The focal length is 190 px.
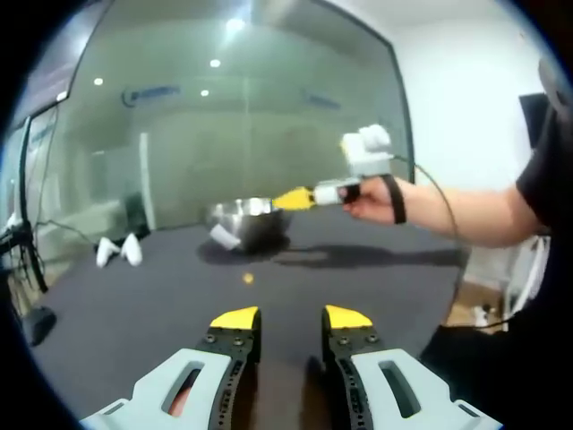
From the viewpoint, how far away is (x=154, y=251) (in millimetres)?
386

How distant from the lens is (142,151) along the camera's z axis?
0.505 metres

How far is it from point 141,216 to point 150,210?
48 millimetres

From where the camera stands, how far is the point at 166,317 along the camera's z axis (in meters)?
0.175

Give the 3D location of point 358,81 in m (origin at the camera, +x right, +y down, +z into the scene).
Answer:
(0.403, -0.832, 0.892)

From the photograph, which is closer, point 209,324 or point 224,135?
point 209,324

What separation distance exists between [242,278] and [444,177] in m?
1.471

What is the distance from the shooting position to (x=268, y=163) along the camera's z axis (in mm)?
767

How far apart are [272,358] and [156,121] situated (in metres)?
0.781

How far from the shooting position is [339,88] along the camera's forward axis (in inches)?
33.21

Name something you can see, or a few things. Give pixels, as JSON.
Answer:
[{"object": "dark worktop", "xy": [134, 305]}]

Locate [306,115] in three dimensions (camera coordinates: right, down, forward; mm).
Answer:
(65, -482, 798)

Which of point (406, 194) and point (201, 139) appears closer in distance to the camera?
point (406, 194)

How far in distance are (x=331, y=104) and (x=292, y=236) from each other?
0.773 meters

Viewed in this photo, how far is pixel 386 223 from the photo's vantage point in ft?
0.927

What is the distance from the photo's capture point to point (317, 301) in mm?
217

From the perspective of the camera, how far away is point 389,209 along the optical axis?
26.8cm

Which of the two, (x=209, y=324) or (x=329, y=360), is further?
(x=209, y=324)
